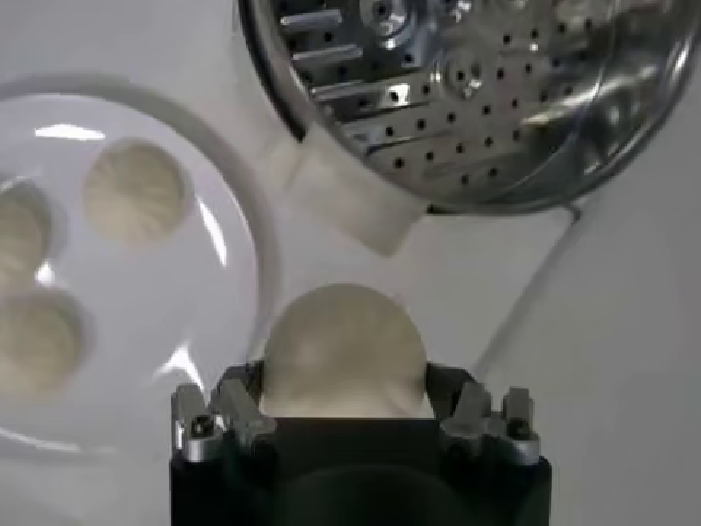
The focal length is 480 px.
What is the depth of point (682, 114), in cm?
55.1
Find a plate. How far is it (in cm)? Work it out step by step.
Pixel: (168, 297)
Edge pixels: (48, 95), (62, 456)
Apparent span = √((62 − 48)² + (456 − 95)²) = 361 px
True span ≈ 33.9 cm
Distance from the camera = focal length × true span / apparent span = 480 × 33.9 / 361 = 45.1 cm
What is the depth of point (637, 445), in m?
0.480
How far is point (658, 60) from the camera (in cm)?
32.0
